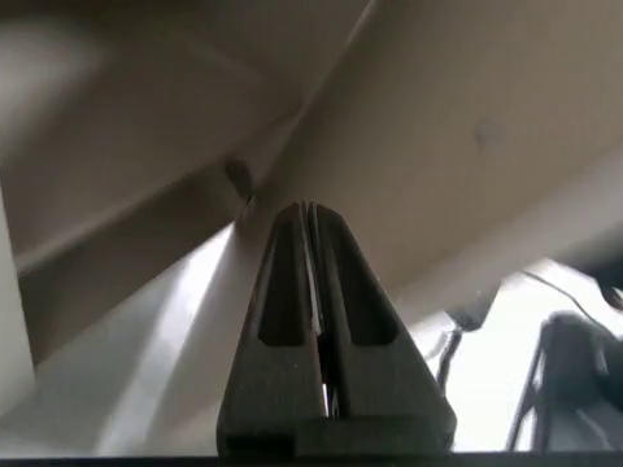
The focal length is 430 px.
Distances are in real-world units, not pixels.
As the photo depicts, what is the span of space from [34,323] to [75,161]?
0.867ft

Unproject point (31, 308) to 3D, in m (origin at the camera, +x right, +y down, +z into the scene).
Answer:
(-0.344, 0.092, 0.491)

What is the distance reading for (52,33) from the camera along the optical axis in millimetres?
407

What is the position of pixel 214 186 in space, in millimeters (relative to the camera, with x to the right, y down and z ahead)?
(-158, -77, 681)

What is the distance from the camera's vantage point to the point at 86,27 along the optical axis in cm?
43.2

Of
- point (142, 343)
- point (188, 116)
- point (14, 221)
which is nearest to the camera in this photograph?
point (14, 221)

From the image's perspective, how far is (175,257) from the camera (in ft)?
2.073

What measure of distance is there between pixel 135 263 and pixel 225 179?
0.186 metres

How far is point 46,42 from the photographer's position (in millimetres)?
397

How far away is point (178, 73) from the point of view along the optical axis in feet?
1.494

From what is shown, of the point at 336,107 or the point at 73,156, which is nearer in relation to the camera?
the point at 73,156

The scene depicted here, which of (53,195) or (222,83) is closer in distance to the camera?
(53,195)

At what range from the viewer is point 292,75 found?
511 millimetres

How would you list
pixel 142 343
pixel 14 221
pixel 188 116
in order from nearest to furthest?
1. pixel 14 221
2. pixel 188 116
3. pixel 142 343

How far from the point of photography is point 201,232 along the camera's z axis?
672mm

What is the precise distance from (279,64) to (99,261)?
35.5cm

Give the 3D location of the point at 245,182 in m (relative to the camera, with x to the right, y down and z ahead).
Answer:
(-0.100, -0.077, 0.635)

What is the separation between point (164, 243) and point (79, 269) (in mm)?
127

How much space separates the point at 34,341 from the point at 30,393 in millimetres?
119

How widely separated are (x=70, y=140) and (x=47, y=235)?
0.326ft

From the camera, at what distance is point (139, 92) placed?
41.5cm

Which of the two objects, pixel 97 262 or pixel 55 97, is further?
pixel 97 262

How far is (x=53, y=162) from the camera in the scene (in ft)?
1.086
